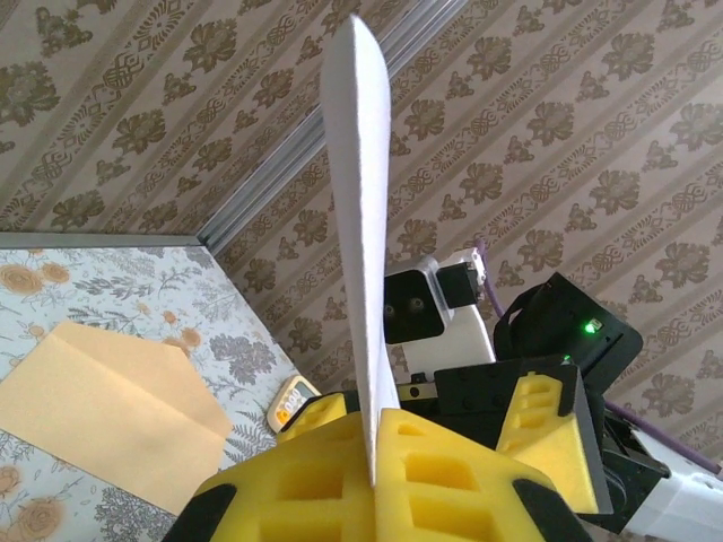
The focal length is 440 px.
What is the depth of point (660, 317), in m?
0.646
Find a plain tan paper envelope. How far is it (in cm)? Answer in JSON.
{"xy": [119, 405], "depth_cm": 44.3}
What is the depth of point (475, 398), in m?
0.226
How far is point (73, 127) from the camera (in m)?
0.453
